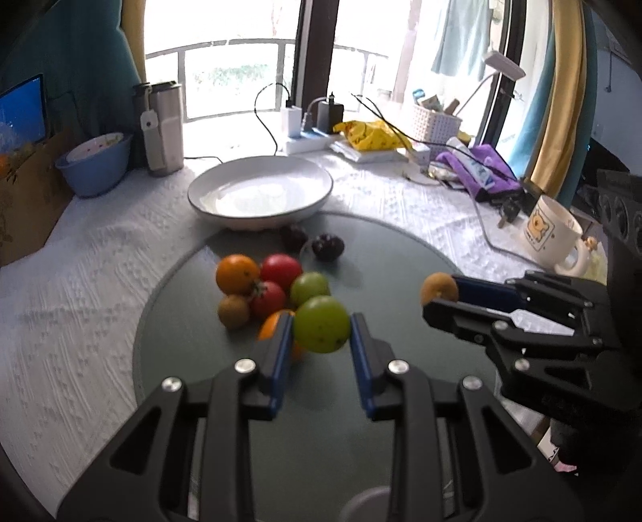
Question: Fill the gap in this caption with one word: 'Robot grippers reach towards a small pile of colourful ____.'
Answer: Fruit

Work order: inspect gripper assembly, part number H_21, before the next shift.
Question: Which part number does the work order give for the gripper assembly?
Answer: The work order gives the part number as H_21.

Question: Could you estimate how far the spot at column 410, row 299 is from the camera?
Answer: 20.7 cm

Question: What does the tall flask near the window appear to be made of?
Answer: Shiny metal, perhaps stainless steel

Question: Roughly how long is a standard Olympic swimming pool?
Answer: 50 metres

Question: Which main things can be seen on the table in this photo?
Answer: The table holds a cluster of fruit on a round grey board, a white plate, a blue bowl, a metal flask, a mug and some cables, along with robot grippers.

